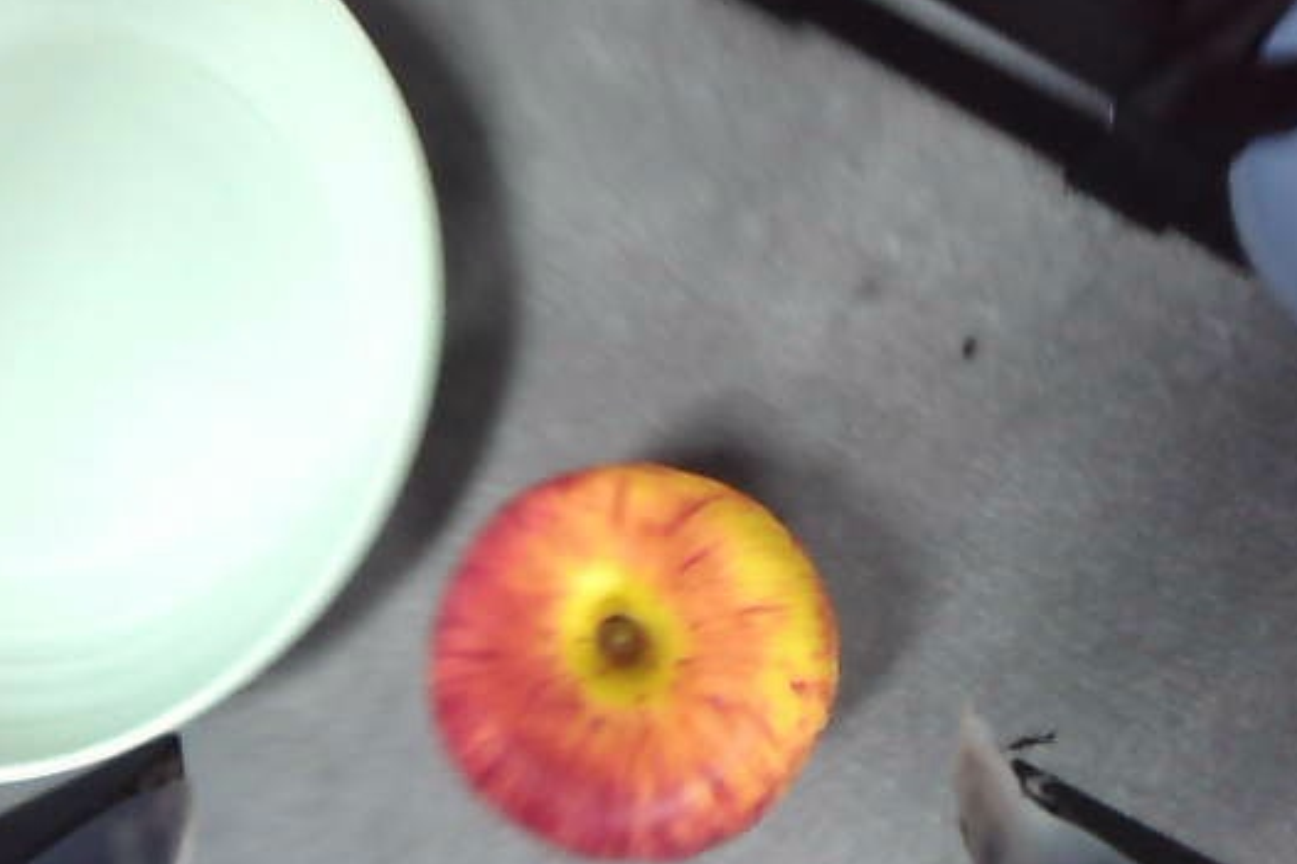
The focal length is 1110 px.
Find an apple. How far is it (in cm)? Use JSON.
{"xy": [633, 665], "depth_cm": 18.4}
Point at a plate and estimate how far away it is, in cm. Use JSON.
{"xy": [114, 237], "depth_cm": 25.8}
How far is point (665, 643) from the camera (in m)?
0.182
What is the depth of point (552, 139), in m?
0.251
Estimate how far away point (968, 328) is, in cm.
23.8
